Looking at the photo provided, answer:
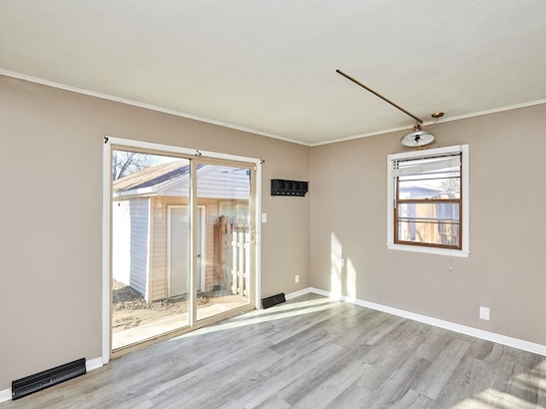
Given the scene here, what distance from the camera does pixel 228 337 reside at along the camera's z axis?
336cm

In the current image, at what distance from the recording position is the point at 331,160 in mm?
4729

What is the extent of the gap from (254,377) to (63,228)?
6.98 ft

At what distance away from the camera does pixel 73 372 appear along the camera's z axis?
2.63 metres

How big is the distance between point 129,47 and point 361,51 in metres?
1.56

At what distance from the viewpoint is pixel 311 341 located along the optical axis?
326 cm

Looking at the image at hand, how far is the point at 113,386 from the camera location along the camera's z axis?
8.19ft

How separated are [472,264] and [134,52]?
3.90 metres

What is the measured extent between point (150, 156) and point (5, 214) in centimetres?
131

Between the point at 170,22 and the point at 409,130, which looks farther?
the point at 409,130

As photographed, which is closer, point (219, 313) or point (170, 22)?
point (170, 22)

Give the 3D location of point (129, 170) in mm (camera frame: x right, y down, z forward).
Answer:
(-1484, -357, 3104)

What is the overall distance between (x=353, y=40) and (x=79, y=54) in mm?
1874

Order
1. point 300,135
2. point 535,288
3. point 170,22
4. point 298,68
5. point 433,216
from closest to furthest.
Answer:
point 170,22 < point 298,68 < point 535,288 < point 433,216 < point 300,135

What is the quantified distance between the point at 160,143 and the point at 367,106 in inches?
89.1

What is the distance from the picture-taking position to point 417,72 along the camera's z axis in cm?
230

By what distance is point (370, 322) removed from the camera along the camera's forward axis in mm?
3725

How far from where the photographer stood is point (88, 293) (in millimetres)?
2796

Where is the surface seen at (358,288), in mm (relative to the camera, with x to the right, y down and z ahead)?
(1285, 1258, 4388)

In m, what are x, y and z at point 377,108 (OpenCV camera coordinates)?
(1.14, -1.04, 3.17)

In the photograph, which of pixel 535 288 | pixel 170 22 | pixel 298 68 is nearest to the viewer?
pixel 170 22

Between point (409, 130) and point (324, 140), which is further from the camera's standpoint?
point (324, 140)

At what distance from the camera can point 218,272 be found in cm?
397
